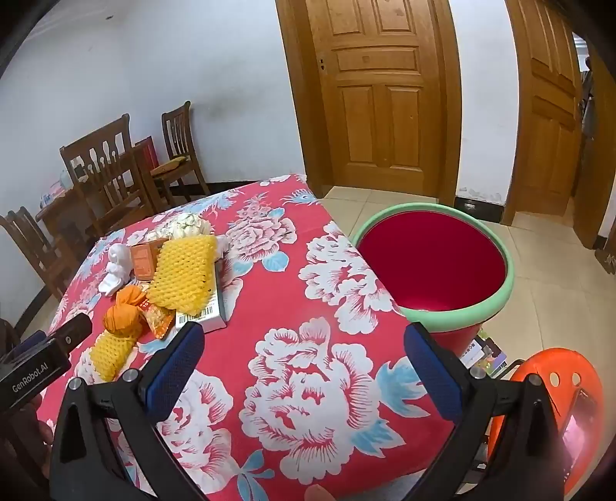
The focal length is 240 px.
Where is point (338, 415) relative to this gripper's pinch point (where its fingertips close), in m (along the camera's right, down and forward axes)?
(0.022, 0.078, 0.011)

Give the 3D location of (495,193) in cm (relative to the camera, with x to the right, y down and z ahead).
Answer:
(112.9, -37.0, 104.2)

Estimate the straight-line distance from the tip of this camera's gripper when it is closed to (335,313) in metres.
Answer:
0.091

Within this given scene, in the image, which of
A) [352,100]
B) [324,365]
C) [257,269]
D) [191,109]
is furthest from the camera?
[191,109]

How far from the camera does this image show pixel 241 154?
5.495 ft

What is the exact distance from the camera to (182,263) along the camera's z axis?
22.5 centimetres

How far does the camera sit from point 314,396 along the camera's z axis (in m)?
0.155

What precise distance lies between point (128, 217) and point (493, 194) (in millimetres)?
2090

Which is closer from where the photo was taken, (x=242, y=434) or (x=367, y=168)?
(x=242, y=434)

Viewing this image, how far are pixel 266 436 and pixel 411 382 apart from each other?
11.5 cm

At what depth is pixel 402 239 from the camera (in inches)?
15.89

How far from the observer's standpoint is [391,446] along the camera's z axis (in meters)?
0.114

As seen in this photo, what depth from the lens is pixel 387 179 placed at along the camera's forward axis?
60.42 inches

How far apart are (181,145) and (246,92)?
2.565 ft

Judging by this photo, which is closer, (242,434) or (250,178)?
(242,434)

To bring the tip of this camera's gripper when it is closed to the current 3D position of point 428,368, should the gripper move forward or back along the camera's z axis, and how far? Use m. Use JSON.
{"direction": "back", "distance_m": 0.050}

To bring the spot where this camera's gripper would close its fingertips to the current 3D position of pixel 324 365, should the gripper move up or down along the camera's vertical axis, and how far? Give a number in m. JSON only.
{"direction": "down", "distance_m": 0.052}

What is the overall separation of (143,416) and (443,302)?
524 mm

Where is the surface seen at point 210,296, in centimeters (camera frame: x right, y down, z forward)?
(-9.7, 4.2, 22.4)

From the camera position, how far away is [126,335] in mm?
199

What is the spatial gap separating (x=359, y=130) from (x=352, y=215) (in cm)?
60.4

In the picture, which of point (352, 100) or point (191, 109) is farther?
point (191, 109)

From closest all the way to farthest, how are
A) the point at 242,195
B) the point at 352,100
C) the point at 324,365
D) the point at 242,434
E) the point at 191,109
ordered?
the point at 242,434 → the point at 324,365 → the point at 242,195 → the point at 352,100 → the point at 191,109

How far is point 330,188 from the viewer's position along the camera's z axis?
68.03 inches

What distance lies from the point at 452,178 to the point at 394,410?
54.30 inches

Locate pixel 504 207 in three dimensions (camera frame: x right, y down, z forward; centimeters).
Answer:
(121.3, -29.1, 104.2)

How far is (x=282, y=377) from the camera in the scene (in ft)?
0.561
